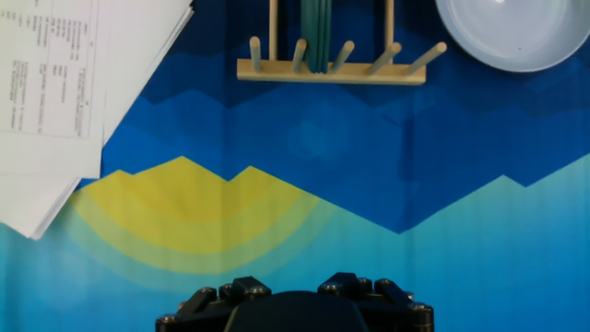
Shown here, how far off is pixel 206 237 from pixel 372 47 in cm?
28.5

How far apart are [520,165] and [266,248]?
0.312m

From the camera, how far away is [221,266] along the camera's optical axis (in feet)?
1.527

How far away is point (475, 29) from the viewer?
18.86 inches

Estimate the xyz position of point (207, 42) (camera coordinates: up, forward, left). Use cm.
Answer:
(14.3, 46.2, 10.0)

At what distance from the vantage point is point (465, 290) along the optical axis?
489 millimetres

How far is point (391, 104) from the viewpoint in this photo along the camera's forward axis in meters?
0.479

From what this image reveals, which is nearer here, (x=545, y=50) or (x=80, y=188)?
(x=80, y=188)

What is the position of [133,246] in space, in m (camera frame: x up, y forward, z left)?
(-0.082, 0.457, 0.181)

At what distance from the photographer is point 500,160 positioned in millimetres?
490

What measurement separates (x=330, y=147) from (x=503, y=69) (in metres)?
0.209

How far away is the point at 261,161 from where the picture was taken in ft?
1.534

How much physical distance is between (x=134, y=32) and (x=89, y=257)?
24.9 centimetres

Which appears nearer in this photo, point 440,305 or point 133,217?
point 133,217

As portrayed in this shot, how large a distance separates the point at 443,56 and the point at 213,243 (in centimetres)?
33.9

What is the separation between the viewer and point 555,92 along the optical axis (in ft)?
1.623

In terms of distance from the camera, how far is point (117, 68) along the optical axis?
0.452 meters

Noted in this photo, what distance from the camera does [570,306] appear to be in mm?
500

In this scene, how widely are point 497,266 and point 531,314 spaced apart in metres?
0.073

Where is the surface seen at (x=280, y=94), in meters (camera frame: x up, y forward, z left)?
(0.087, 0.469, 0.020)

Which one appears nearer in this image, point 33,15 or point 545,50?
point 33,15
